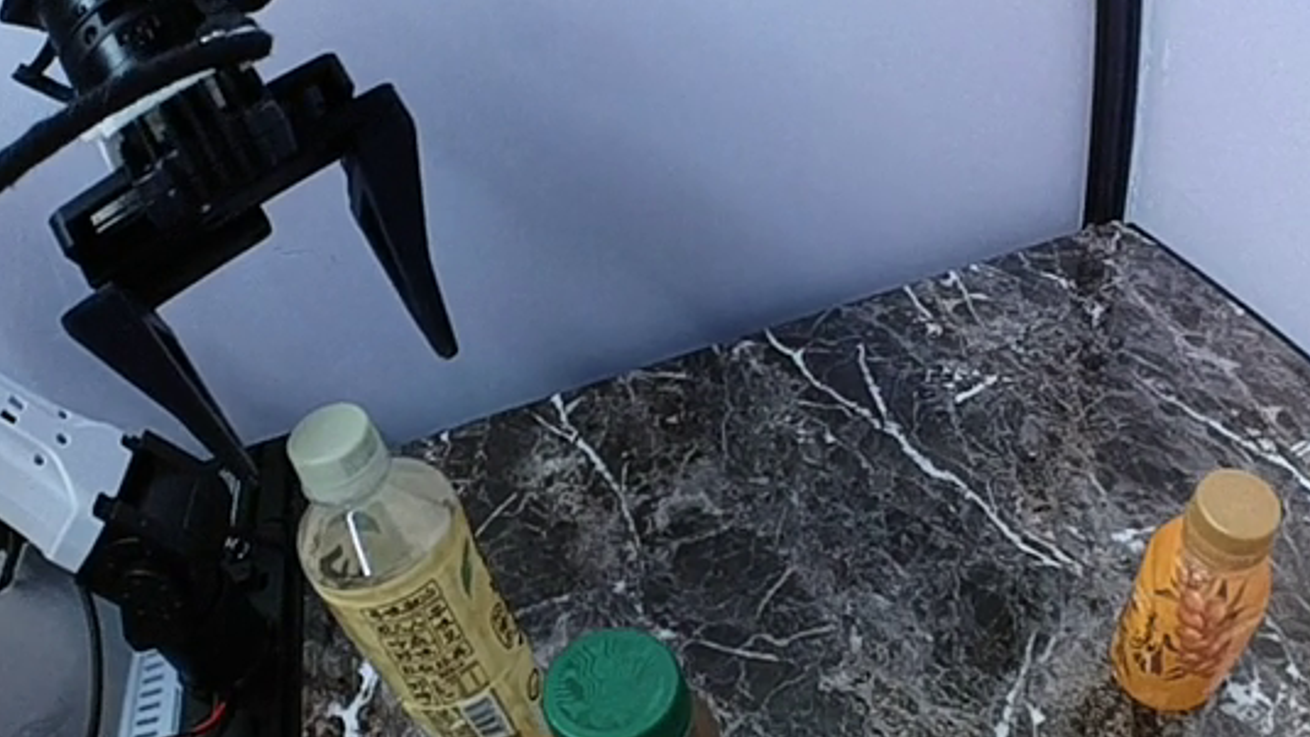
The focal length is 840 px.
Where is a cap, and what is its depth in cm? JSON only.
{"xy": [615, 701], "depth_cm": 21.3}
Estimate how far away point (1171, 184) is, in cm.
59.6
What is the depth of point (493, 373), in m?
0.632
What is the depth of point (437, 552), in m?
0.271
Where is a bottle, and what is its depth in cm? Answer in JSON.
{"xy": [388, 549], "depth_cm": 26.5}
